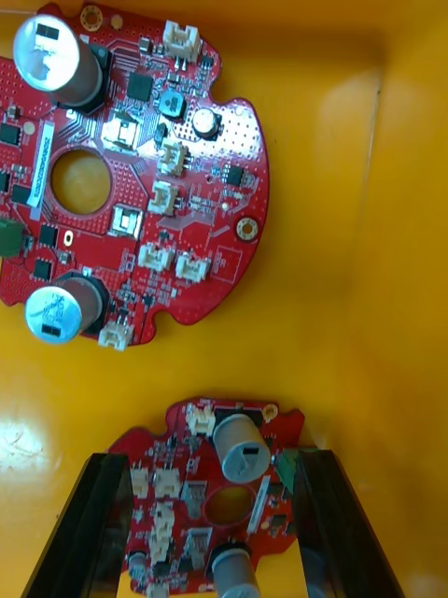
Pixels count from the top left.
The distance between the lens and the larger board @ <121, 177> is 104 millimetres.
Out of the small red board @ <210, 500> and the bin wall @ <411, 280>, the one further from the camera is the small red board.
Between the spot at <395, 334> and the spot at <336, 332>, the one that lies farther from the camera is the spot at <336, 332>.
The z-distance from the camera to the spot at <26, 214> is 109 millimetres.
The Euclidean distance from the bin wall @ <411, 280> to the larger board @ <121, 177> measures 84 millimetres.
Along the camera's viewing axis, the spot at <393, 40> is 101 millimetres out.
Along the camera's viewing axis, the spot at <242, 92> is 108 millimetres out.
